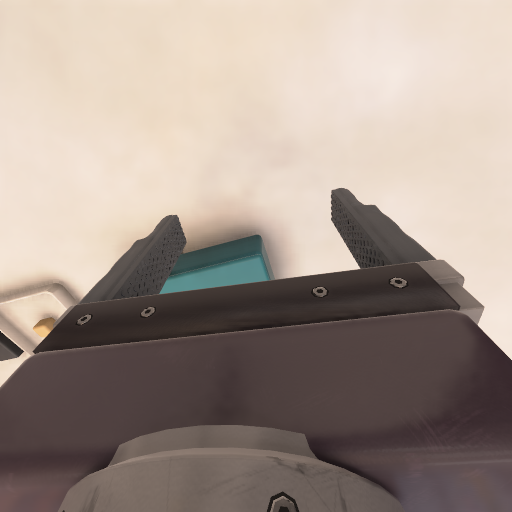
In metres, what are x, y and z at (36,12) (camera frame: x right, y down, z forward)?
(-0.144, -0.160, 0.164)

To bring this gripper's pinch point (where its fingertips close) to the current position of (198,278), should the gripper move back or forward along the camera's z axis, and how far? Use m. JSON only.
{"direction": "forward", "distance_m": 0.034}

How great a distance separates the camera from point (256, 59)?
175mm

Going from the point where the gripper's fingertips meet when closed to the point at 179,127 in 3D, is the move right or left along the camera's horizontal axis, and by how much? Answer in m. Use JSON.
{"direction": "left", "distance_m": 0.060}

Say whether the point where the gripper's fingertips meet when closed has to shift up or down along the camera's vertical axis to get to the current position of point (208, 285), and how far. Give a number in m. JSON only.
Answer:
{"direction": "down", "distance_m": 0.055}

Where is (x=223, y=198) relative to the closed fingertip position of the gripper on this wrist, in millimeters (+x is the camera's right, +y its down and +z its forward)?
(-29, -24, 44)

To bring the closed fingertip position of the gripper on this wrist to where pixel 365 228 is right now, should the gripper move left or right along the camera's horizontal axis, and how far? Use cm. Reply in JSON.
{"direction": "right", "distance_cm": 5.3}

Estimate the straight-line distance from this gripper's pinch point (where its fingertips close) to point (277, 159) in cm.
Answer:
6.2

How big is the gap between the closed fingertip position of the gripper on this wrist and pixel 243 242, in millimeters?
55

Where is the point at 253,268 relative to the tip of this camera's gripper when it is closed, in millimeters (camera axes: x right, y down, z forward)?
(-1, 39, 28)

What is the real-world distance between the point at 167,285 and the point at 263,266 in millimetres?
88

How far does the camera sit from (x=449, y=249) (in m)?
0.25

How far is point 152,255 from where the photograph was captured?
139 millimetres

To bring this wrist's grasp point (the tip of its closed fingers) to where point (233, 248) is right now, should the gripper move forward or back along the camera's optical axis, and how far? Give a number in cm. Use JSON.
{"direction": "forward", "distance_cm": 4.7}

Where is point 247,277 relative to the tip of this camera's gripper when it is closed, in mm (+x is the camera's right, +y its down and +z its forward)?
(-6, 47, 33)

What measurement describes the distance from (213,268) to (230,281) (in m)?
0.02

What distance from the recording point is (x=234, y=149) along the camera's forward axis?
0.676ft

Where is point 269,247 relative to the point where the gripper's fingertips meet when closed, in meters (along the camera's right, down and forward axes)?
(0.015, 0.020, 0.070)

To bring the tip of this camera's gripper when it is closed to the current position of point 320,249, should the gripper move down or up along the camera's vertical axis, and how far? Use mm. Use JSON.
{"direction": "down", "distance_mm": 22}

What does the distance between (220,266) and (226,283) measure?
0.71 inches
